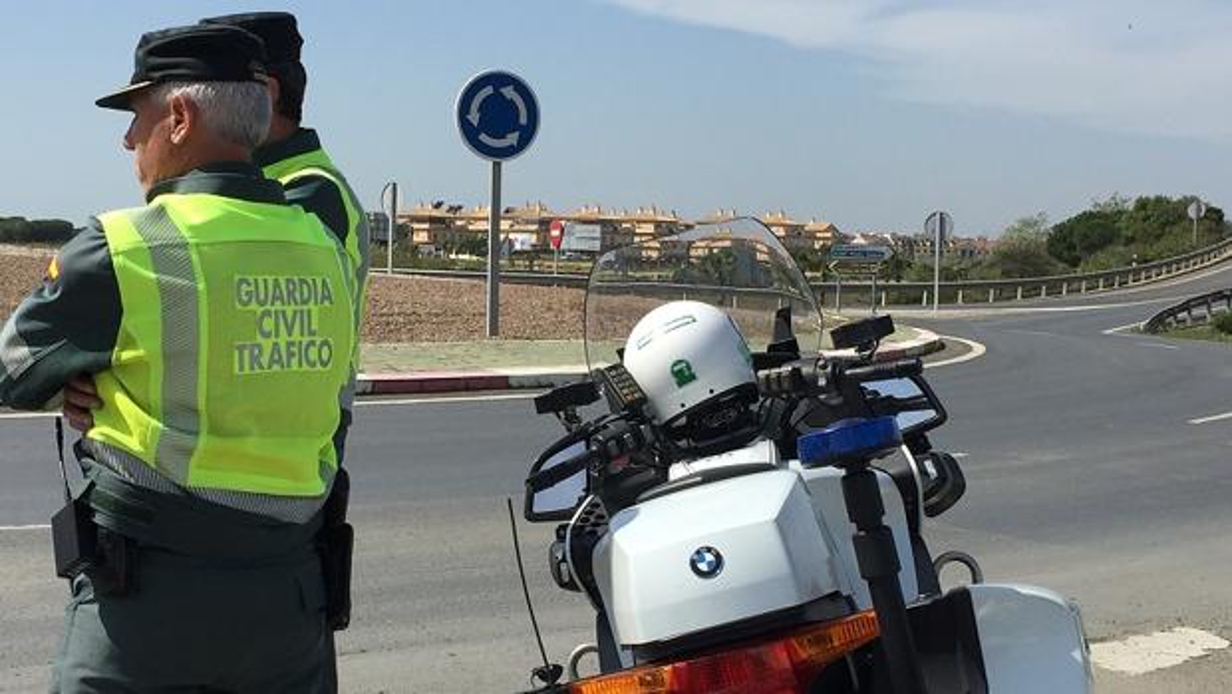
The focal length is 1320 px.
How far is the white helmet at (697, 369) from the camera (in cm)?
287.9
